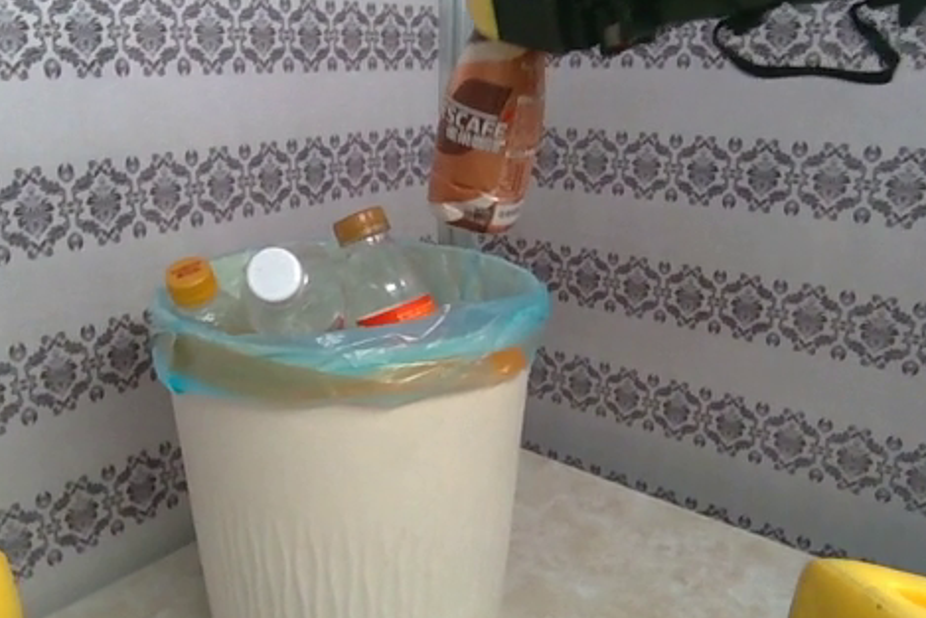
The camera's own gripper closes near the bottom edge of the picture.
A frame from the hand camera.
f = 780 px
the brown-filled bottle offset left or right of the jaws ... Right: 46 millimetres.
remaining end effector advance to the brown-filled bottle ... 341 millimetres.
